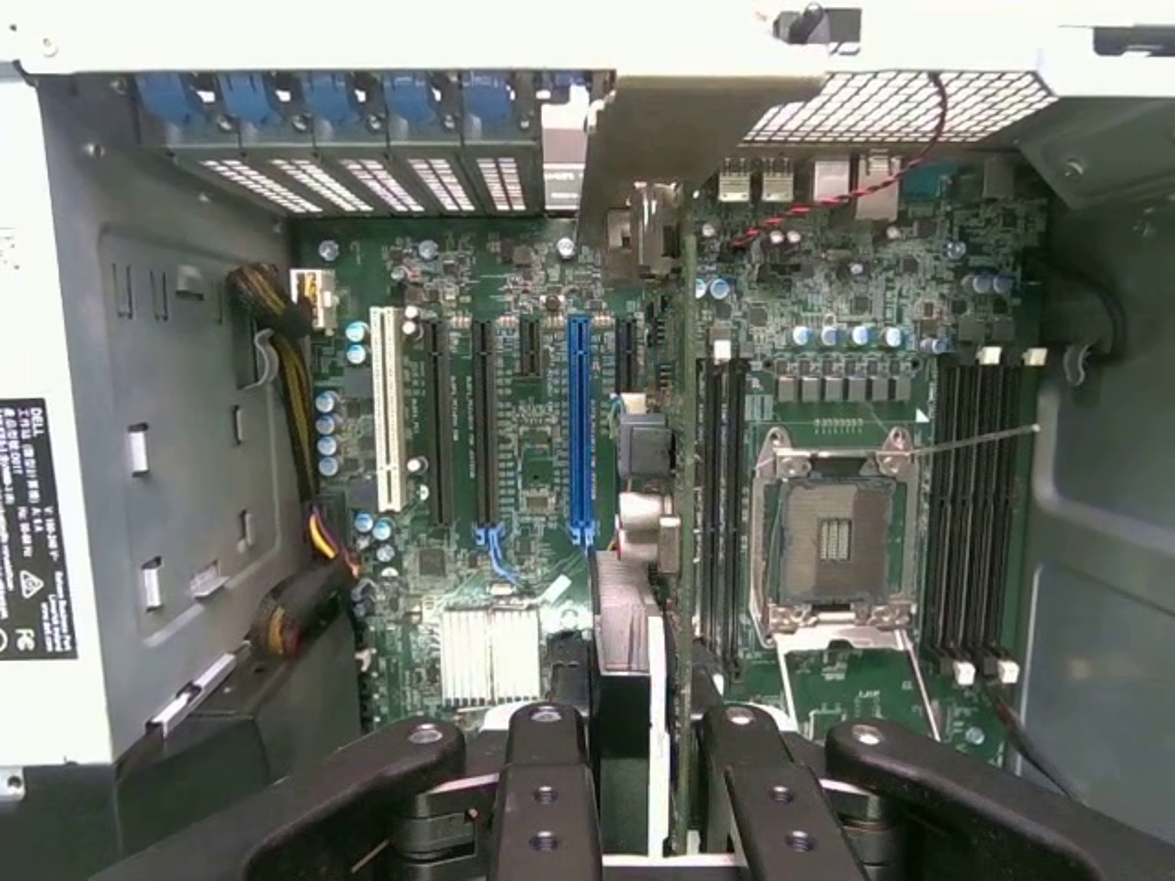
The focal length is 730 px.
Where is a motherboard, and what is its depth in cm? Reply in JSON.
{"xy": [487, 349], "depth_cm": 31.2}
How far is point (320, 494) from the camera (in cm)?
31.0
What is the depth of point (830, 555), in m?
0.330
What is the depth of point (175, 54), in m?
0.155
